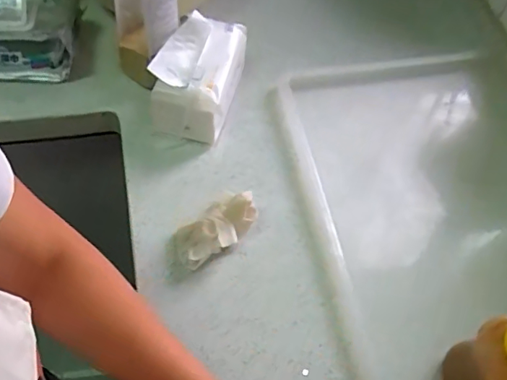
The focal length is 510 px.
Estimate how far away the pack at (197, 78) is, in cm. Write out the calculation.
Edges: (211, 19), (172, 137)
Actual size ≈ 17.5 cm
Apparent size = √((211 − 172)² + (137 − 19)²) = 124 px
Distance from the camera = focal length × actual size / apparent size = 510 × 17.5 / 124 = 72.0 cm
